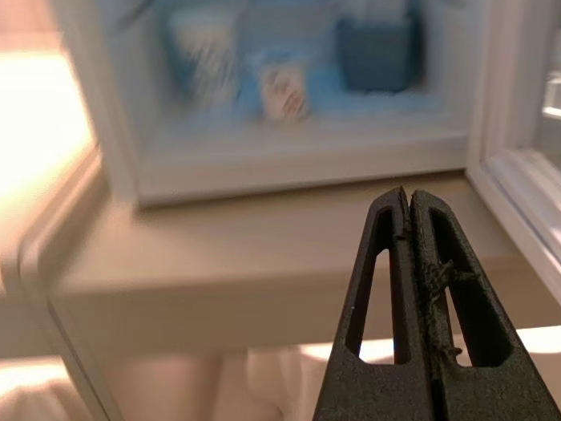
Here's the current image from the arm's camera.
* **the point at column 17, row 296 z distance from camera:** 47.0 cm
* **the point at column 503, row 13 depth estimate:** 39.3 cm
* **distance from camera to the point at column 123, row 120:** 49.1 cm
